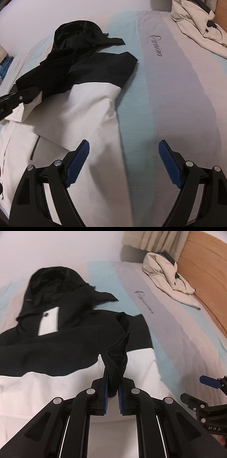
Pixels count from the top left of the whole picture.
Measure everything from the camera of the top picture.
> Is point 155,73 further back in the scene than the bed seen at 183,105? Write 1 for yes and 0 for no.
1
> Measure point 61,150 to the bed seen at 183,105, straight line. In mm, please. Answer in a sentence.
The distance separating point 61,150 and the bed seen at 183,105 is roughly 265 mm.
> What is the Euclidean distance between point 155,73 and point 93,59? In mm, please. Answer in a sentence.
In the real scene, point 155,73 and point 93,59 are separated by 185 mm, point to point.
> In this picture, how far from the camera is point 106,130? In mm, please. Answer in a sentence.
In camera coordinates, point 106,130 has a depth of 177 mm.
